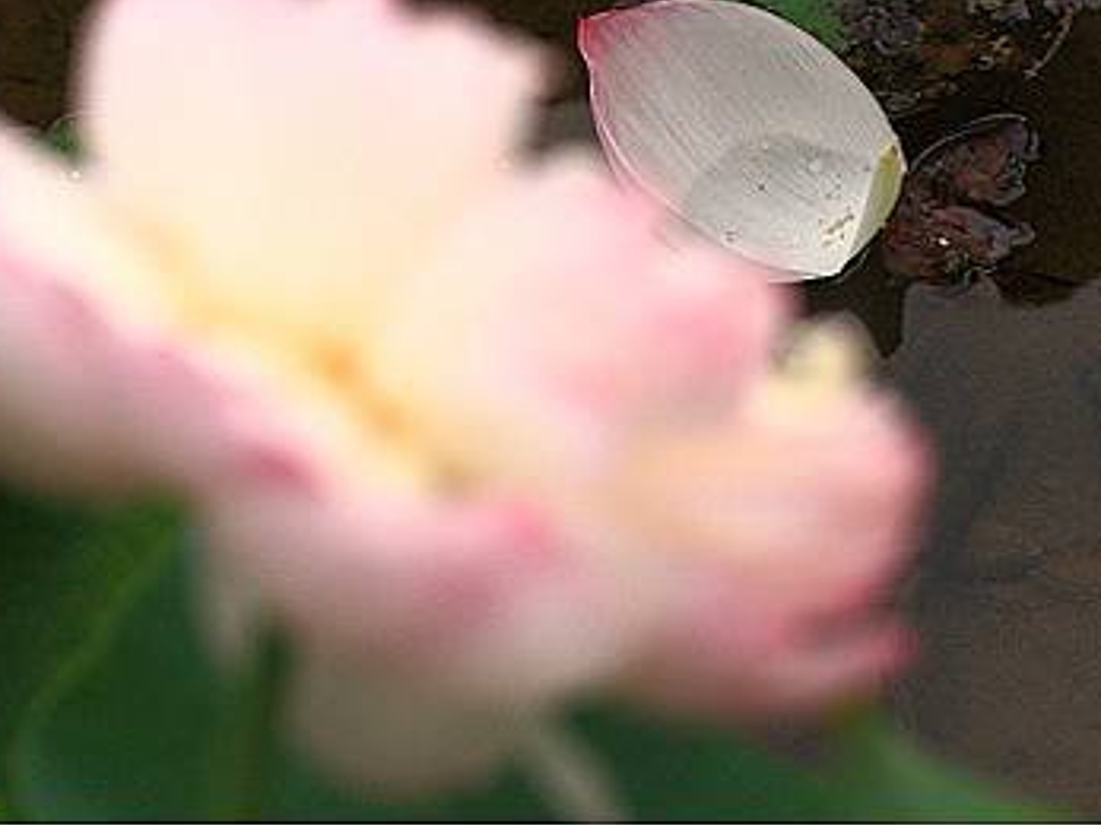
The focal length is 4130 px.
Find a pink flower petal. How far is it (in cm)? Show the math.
Pixel: (290, 122)
Endpoints: (93, 14), (461, 211)
Span in the image = sqrt((461 - 93)^2 + (211 - 14)^2) = 417 px
Real span: about 6.1 cm
Distance = focal length * real span / span in the image = 4130 * 6.1 / 417 = 60.4 cm
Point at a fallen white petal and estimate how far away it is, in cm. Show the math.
Pixel: (744, 131)
Endpoints: (585, 20), (883, 223)
Span in the image = sqrt((883 - 585)^2 + (223 - 20)^2) = 361 px
Real span: about 10.3 cm
Distance = focal length * real span / span in the image = 4130 * 10.3 / 361 = 117.8 cm
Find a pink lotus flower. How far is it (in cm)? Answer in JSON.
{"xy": [398, 363], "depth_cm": 60.2}
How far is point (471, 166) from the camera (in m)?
0.609
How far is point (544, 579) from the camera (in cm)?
59.0
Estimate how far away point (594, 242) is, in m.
0.597
